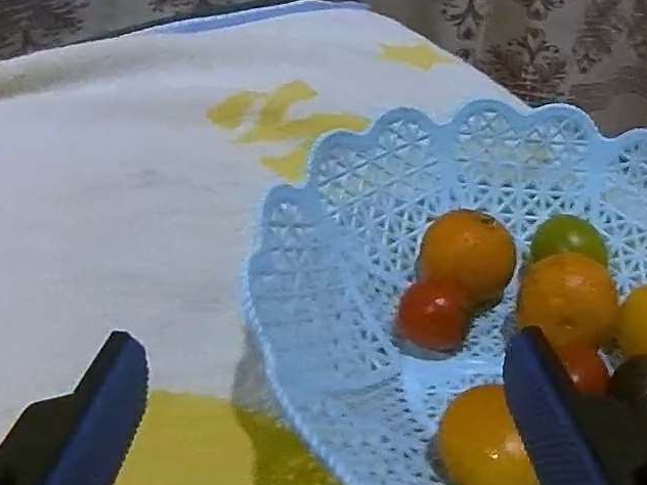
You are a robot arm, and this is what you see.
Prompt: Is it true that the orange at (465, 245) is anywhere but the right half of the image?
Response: no

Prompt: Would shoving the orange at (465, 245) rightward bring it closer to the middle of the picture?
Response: no

